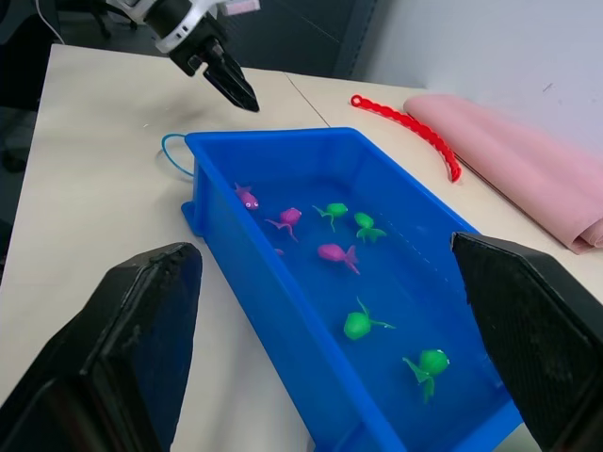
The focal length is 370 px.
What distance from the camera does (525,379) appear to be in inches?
2.68

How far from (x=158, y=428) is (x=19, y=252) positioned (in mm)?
277

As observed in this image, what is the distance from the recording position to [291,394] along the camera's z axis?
0.751ft

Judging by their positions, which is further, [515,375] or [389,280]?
[389,280]

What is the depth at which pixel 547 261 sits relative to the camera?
70 mm

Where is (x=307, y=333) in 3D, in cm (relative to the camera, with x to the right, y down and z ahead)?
(0.3, 5.6, 18.6)

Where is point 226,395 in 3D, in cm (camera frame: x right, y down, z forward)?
(-4.6, 10.6, 22.5)

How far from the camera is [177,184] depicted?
364 millimetres

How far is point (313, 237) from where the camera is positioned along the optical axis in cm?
34.0

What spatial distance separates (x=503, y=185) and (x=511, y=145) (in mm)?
94

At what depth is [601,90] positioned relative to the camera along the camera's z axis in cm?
59.5

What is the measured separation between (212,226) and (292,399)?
13.7cm

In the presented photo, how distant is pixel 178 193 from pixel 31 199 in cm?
12.2

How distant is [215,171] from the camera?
0.858 ft

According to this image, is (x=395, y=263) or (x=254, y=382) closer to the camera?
(x=254, y=382)

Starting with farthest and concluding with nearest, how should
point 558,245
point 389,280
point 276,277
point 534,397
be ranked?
point 558,245 > point 389,280 > point 276,277 > point 534,397

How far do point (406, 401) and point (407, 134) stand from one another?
0.51 meters

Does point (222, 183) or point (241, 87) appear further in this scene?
point (241, 87)

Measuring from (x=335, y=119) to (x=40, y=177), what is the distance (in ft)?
1.43

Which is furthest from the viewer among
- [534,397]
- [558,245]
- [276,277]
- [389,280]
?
[558,245]

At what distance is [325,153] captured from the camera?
1.272 ft

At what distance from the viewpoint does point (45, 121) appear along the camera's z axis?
0.41 m

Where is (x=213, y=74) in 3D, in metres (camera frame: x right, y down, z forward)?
(-0.094, -0.158, 0.394)
